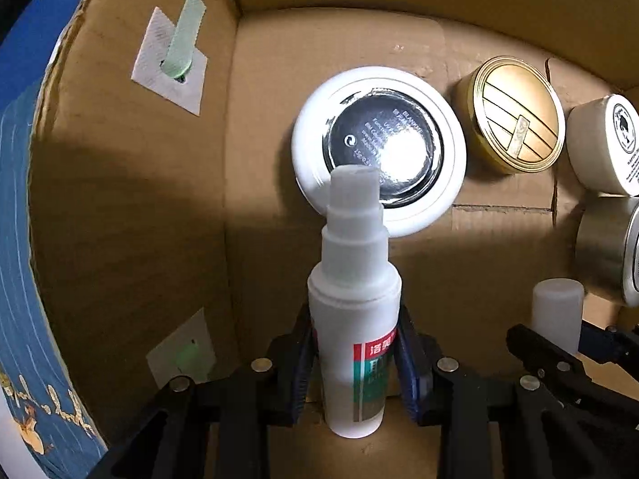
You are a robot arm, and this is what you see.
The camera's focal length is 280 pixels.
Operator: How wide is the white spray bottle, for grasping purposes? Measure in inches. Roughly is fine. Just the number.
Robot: 1
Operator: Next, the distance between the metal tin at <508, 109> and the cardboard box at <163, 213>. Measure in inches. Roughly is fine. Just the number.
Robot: 6
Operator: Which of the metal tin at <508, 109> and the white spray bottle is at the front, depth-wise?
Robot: white spray bottle
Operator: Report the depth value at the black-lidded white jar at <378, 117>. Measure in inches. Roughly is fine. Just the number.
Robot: 4
